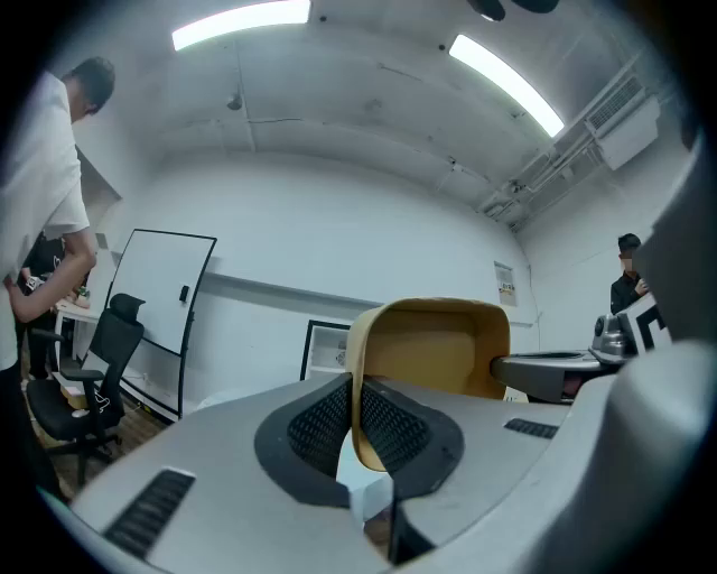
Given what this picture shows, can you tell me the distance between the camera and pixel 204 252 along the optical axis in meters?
0.998

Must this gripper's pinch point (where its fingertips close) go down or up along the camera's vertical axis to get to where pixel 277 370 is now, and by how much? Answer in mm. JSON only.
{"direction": "down", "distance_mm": 586}

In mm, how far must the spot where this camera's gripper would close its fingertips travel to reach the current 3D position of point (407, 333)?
44

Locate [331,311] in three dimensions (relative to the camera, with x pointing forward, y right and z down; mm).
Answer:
(1368, -233, 195)

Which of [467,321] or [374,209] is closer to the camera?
[467,321]

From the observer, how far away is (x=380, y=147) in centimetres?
151.6

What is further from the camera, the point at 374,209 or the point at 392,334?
the point at 374,209

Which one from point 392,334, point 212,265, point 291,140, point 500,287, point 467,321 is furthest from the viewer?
point 500,287

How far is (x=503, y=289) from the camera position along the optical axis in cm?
177.1

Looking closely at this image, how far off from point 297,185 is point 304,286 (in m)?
1.073

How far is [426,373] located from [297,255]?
4.365 ft

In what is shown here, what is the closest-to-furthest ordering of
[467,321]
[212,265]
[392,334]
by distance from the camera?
[392,334] < [467,321] < [212,265]

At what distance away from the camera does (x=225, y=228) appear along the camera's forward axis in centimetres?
121.8

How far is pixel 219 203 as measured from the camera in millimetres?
1267

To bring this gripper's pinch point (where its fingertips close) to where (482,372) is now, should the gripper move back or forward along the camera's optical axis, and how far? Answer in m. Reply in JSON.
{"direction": "forward", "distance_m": 0.038}

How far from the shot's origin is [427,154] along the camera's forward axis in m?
1.459

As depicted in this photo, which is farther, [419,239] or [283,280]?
[419,239]

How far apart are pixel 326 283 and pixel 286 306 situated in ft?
1.272

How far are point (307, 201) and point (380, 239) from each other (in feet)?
2.569

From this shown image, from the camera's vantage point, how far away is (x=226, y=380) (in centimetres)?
103.2

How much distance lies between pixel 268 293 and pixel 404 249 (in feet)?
4.178

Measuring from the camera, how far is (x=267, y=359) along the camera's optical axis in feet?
3.792

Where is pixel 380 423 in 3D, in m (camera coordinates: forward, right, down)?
(0.076, 0.011, 0.073)

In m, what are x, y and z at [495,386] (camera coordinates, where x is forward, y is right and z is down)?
(0.138, 0.147, 0.107)

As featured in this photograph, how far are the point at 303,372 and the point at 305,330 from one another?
64.6 cm

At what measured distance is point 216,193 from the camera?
4.231 ft

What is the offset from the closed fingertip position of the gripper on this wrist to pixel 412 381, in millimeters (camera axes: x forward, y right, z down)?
(27, 40, 32)
